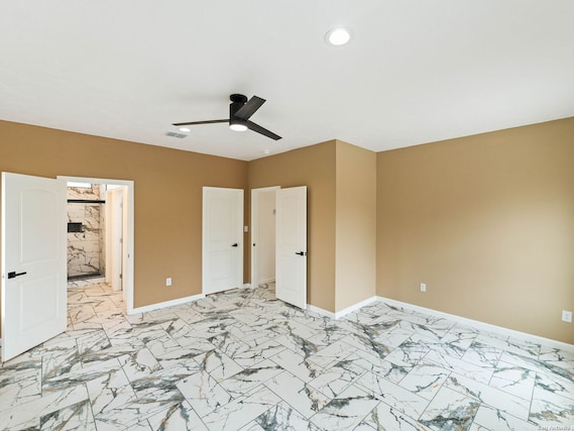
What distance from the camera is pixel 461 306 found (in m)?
3.75

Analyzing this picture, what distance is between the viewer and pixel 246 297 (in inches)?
200

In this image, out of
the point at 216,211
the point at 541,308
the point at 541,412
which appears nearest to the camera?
the point at 541,412

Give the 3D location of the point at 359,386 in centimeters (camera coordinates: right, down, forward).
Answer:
(68, 157, 244)

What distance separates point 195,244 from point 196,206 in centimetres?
70

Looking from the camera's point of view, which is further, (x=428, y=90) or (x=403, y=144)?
(x=403, y=144)

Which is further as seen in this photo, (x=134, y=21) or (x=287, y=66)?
(x=287, y=66)

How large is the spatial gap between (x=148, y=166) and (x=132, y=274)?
1727mm

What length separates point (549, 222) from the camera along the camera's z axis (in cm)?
304

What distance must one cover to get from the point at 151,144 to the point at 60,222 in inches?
66.0

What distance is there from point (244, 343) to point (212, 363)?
1.64 ft

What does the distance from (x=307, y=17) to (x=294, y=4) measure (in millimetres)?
121

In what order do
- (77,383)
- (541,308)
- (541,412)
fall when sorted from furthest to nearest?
1. (541,308)
2. (77,383)
3. (541,412)

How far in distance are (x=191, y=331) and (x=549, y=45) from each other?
450 cm

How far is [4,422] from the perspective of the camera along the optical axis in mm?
2152

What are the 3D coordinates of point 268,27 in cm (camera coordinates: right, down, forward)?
(-11, -115, 164)

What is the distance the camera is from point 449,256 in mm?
3883

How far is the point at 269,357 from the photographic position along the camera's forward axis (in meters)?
2.95

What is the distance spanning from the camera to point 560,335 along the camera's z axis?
2.98m

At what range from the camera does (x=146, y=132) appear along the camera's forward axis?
386 centimetres

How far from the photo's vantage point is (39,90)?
259 centimetres

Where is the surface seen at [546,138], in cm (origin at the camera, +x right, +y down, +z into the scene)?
(311, -92, 305)

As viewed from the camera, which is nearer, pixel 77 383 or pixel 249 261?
pixel 77 383
